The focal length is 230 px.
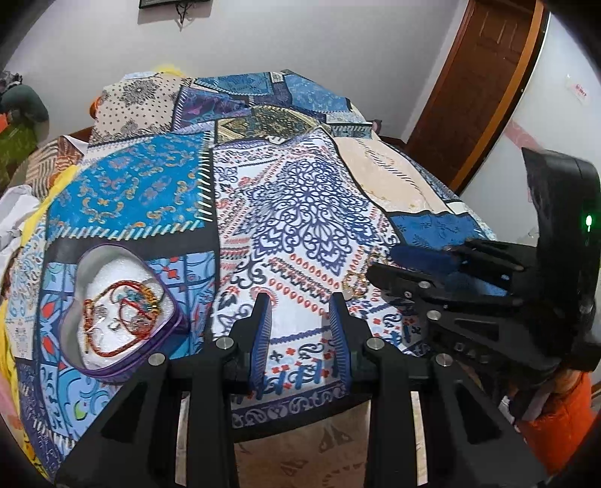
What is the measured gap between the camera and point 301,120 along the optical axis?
455mm

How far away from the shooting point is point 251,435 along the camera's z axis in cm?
7.6

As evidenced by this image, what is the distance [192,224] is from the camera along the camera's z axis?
0.681 feet

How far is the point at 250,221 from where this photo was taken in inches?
7.74

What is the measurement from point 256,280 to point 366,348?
8.6 centimetres

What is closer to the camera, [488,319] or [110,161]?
[488,319]

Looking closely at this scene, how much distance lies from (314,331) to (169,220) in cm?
17.4

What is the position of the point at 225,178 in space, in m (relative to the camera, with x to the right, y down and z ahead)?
(-0.090, -0.075, 0.254)

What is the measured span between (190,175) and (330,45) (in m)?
1.523

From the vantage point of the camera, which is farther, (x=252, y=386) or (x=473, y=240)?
(x=473, y=240)

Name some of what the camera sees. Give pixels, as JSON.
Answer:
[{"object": "purple-rimmed heart-shaped tin", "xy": [72, 334]}]

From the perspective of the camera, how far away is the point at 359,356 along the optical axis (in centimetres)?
7.5

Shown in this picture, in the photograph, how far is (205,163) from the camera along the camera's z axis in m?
0.251

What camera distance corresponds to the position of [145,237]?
18.5cm

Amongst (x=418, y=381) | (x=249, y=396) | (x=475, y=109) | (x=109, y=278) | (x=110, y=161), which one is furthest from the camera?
(x=475, y=109)

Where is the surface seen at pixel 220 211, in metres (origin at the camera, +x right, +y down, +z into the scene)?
(-0.084, -0.031, 0.227)

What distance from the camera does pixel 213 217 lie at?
0.723 feet

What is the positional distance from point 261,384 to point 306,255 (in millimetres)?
91
